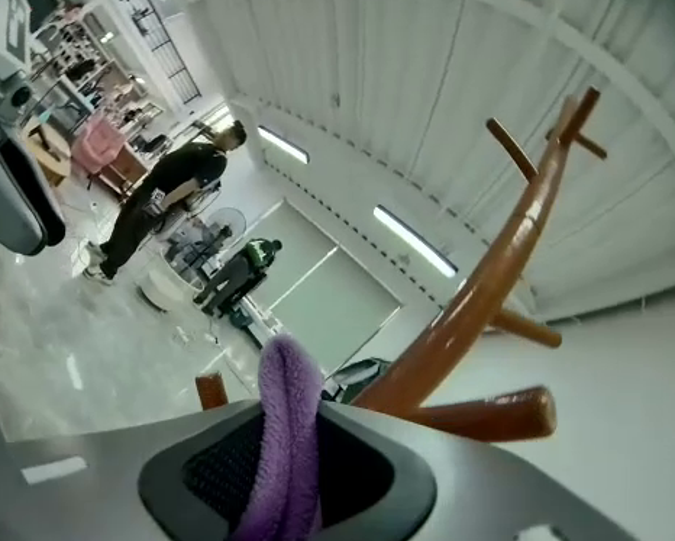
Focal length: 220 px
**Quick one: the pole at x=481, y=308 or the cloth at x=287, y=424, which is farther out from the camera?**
The pole.

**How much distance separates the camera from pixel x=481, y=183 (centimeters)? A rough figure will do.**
172 cm.

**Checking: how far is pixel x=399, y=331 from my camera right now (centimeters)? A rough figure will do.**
368 cm.

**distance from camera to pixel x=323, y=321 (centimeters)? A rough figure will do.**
383 cm.

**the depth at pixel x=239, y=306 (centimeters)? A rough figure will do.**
346 cm.

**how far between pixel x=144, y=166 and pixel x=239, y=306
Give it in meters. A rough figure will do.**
2.89 m.

